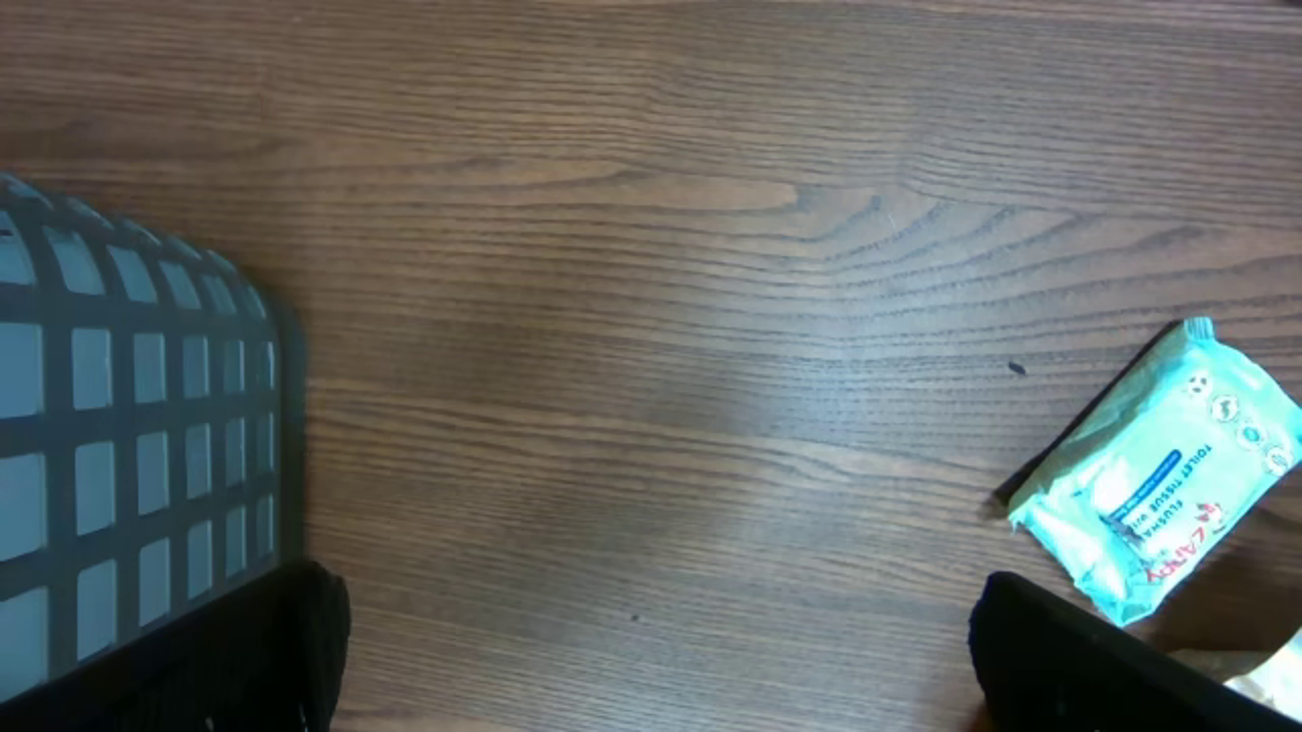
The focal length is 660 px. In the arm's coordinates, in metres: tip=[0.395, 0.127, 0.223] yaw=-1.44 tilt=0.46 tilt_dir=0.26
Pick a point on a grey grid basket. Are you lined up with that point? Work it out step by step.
Grey grid basket: pixel (143, 369)
Spot straight below the gripper: (682, 438)
Offset right in the picture ~ -0.168 m
Offset up in the picture ~ 0.032 m
Picture right, in the arm's axes = (cos(yaw), sin(yaw)) = (cos(-1.44), sin(-1.44)) = (0.130, -0.991)
Picture up, in the arm's axes = (-sin(yaw), cos(yaw)) = (0.991, 0.130)
Move = offset right * picture right + offset up * picture up = -0.168 * (0.130, -0.991) + 0.032 * (0.991, 0.130) = (0.010, 0.171) m
New position = tip + move = (0.395, 0.127) + (0.010, 0.171) = (0.405, 0.298) m
Distance to move = sqrt(0.010**2 + 0.171**2) = 0.171 m
Lined up (within 0.02 m)? 0.171 >= 0.02, so no
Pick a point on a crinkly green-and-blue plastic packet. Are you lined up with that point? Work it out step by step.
Crinkly green-and-blue plastic packet: pixel (1154, 476)
Spot straight below the gripper: (682, 438)
Offset right in the picture ~ 0.205 m
Offset up in the picture ~ -0.011 m
Picture right, in the arm's axes = (cos(yaw), sin(yaw)) = (cos(-1.44), sin(-1.44)) = (0.130, -0.991)
Picture up, in the arm's axes = (-sin(yaw), cos(yaw)) = (0.991, 0.130)
Move = offset right * picture right + offset up * picture up = 0.205 * (0.130, -0.991) + (-0.011) * (0.991, 0.130) = (0.016, -0.205) m
New position = tip + move = (0.395, 0.127) + (0.016, -0.205) = (0.411, -0.078) m
Distance to move = sqrt(0.016**2 + (-0.205)**2) = 0.206 m
Lined up (within 0.02 m)? 0.206 >= 0.02, so no
